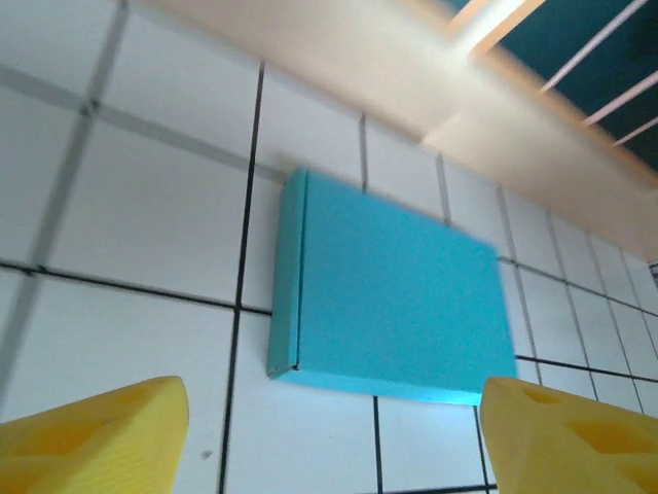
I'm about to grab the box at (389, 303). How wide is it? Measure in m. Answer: 0.133 m
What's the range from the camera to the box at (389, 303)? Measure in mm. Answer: 261 mm
